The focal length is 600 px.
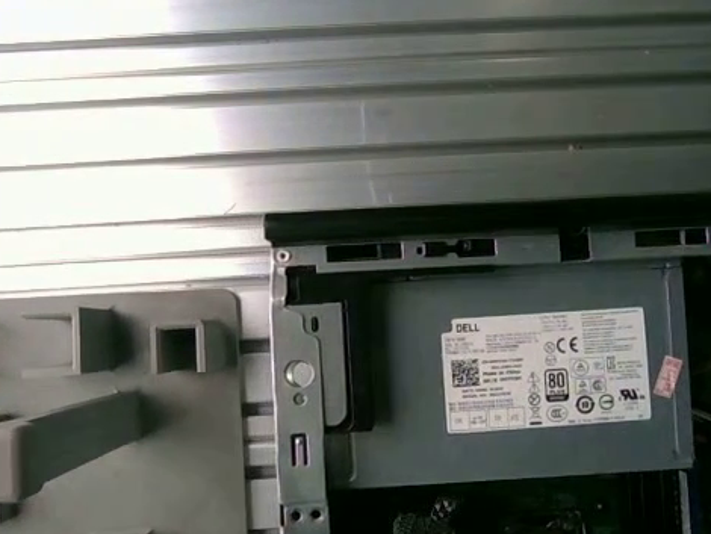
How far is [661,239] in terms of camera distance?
21.3cm

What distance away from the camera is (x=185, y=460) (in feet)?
1.211

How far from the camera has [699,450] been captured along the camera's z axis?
34.7 centimetres

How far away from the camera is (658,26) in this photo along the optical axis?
0.392 meters

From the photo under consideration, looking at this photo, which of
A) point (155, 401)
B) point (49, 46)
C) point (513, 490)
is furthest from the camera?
point (49, 46)

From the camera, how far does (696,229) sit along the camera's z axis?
213 mm

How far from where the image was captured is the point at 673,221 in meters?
0.212

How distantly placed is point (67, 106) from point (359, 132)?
18.8 centimetres

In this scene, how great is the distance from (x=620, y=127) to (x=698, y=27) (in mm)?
86

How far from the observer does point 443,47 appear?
39.5 centimetres

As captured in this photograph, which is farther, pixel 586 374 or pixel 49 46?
pixel 49 46

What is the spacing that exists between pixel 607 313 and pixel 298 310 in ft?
0.376

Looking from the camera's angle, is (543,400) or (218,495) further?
(218,495)

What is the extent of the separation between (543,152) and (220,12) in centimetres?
22.8

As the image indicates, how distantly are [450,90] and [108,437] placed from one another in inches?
11.56

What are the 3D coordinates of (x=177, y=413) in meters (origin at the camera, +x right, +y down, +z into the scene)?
(-0.110, 0.091, 0.372)

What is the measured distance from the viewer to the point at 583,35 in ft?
1.290

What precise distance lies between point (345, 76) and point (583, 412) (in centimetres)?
26.7

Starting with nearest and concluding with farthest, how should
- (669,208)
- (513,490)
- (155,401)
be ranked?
(669,208) < (513,490) < (155,401)

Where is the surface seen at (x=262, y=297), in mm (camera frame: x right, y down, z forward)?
(-58, 20, 383)

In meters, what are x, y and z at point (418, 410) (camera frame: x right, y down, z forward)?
(0.023, 0.053, 0.218)

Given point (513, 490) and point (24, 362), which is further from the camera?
point (24, 362)

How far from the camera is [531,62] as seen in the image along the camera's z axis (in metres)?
0.392
